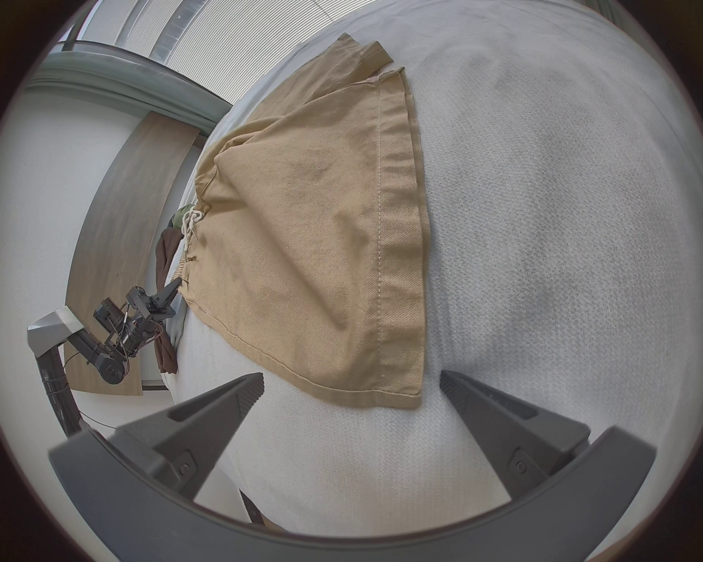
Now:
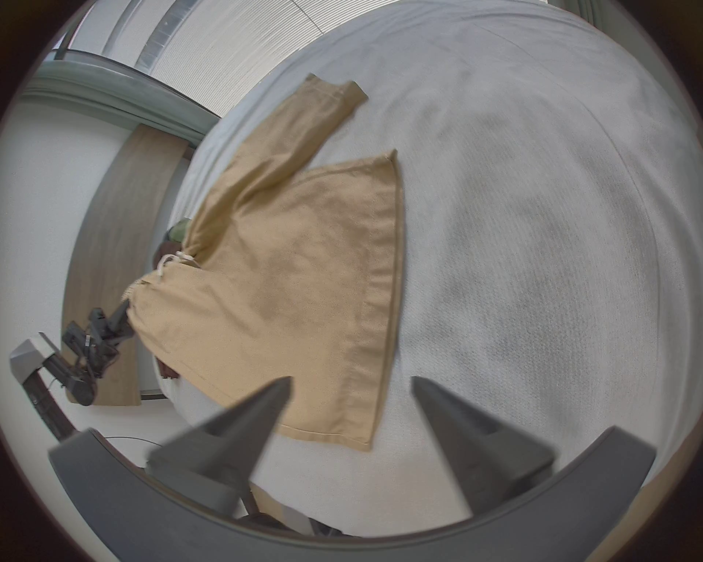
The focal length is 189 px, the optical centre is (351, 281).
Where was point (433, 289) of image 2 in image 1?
[511, 290]
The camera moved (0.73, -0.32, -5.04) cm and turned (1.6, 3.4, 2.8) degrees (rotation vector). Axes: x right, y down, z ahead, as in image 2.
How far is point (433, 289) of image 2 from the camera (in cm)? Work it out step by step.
Same point in image 1: (511, 290)
Lens distortion: too large to triangulate
Depth by eye ≈ 11.5 cm
